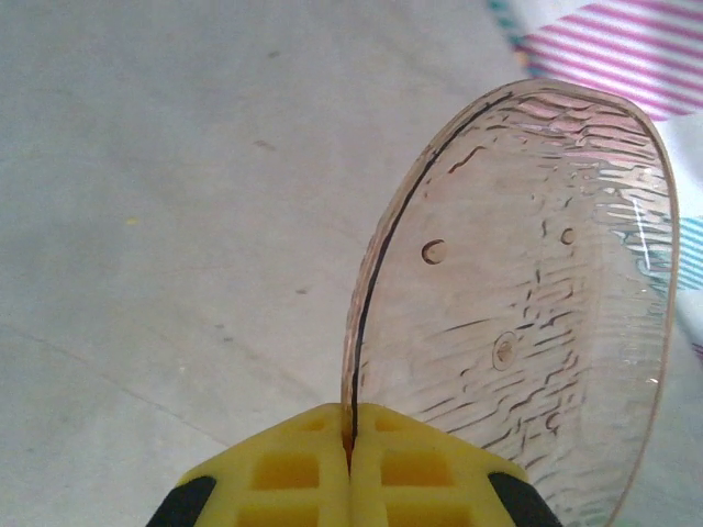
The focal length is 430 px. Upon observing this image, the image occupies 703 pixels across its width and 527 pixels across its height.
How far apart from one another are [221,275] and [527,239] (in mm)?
110

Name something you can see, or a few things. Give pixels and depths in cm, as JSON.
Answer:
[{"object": "held plate", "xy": [516, 307], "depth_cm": 12.5}]

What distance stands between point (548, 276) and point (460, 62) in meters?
0.15

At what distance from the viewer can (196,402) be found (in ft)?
0.54

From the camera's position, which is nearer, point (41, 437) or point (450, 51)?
point (41, 437)

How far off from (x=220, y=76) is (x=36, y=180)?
74 millimetres

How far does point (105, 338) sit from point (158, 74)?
96mm

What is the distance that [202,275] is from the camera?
0.16 metres

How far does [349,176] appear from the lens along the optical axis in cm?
19.7

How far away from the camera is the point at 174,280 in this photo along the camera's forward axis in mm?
158

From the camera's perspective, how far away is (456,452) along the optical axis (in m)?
0.07

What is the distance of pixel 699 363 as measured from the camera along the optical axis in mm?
413

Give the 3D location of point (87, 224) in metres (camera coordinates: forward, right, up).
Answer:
(0.143, -0.086, 0.014)

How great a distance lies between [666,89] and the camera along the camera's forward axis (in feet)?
0.82

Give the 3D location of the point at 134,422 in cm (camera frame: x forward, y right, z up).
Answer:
(15.3, -7.5, -5.6)

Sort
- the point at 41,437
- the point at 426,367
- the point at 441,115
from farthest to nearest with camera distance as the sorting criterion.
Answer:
1. the point at 441,115
2. the point at 41,437
3. the point at 426,367

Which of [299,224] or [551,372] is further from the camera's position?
[299,224]

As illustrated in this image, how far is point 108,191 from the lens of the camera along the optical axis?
146 millimetres
